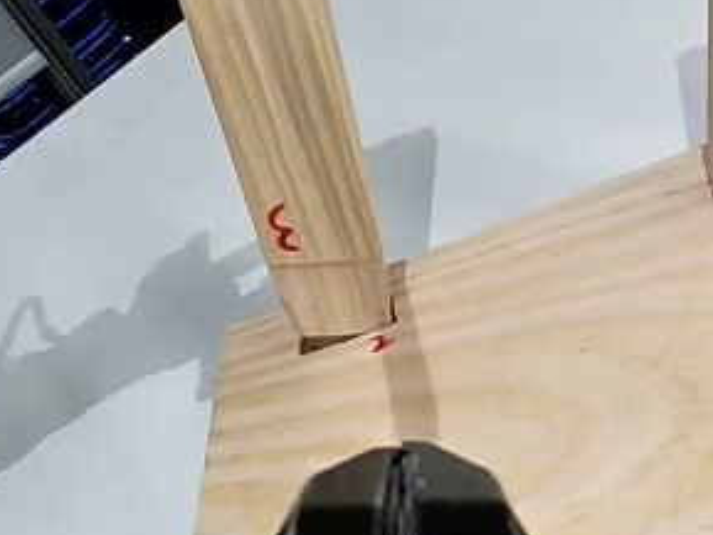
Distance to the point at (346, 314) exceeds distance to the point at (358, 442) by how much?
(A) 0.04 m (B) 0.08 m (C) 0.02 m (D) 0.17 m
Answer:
A
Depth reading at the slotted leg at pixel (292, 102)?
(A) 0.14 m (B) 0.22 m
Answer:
B
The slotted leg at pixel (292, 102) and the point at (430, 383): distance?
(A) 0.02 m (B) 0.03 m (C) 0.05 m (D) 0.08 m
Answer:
D
